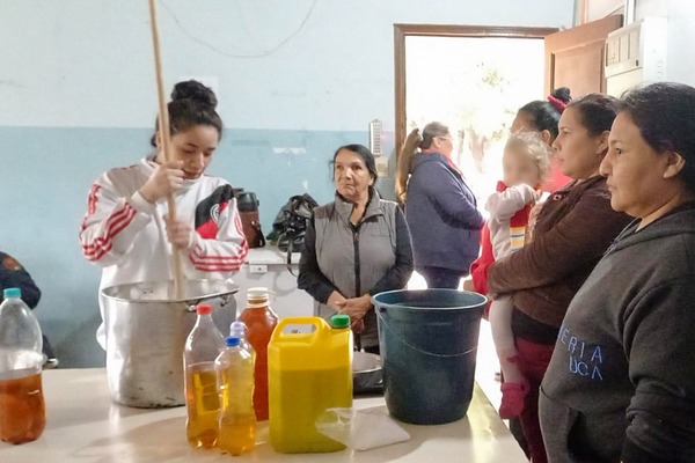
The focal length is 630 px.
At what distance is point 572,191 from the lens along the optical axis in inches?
59.3

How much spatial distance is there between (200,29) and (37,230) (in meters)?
1.39

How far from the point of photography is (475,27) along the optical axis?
364 cm

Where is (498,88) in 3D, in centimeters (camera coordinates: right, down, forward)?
(138, -130, 575)

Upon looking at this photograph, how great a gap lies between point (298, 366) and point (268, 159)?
2.57 metres

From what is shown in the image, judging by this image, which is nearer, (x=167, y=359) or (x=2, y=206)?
(x=167, y=359)

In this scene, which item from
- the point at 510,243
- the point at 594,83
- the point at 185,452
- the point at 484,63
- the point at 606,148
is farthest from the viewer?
the point at 484,63

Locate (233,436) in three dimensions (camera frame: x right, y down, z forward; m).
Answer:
(-0.19, 0.35, 1.07)

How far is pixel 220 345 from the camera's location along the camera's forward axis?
115cm

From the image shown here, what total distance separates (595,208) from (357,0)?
2511 millimetres

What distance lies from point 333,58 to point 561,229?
237cm

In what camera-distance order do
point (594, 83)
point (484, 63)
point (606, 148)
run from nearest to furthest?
point (606, 148), point (594, 83), point (484, 63)

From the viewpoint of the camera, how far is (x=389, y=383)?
1.20 metres

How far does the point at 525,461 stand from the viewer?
3.43ft

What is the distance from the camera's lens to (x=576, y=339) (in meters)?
1.12

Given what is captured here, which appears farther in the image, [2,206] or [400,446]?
[2,206]

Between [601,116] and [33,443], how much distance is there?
4.47 feet

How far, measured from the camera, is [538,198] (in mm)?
2104

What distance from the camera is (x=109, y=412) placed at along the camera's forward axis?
124 centimetres

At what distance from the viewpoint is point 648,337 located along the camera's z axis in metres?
0.95

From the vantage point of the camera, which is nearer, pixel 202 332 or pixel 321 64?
pixel 202 332

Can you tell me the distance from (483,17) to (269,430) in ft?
10.2

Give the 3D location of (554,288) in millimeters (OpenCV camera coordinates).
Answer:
(499, 138, 1522)
